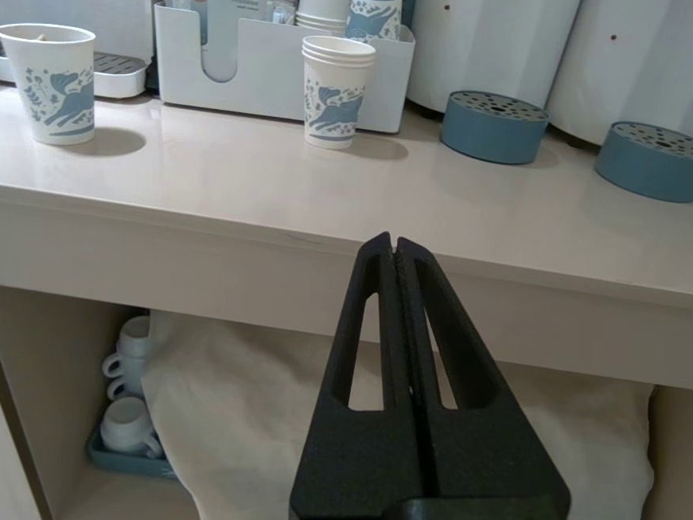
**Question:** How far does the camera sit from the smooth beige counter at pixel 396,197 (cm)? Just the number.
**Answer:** 47

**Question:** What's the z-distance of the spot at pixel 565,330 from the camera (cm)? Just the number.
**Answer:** 43

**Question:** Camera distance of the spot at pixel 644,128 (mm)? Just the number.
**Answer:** 621

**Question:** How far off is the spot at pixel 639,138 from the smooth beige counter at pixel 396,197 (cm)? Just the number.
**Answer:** 32

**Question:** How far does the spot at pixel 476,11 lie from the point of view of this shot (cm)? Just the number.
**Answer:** 61

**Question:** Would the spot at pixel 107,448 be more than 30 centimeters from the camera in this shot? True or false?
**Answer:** true

